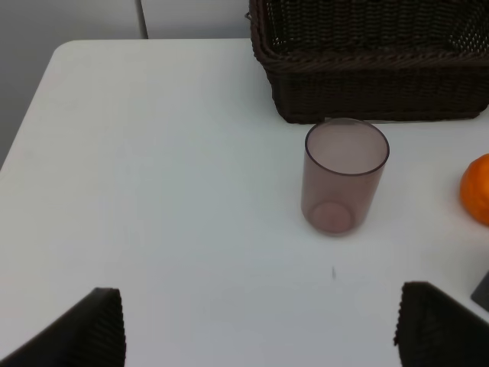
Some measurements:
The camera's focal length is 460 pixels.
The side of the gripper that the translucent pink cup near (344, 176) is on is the right.
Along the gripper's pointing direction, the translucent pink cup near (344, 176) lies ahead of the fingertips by 0.234m.
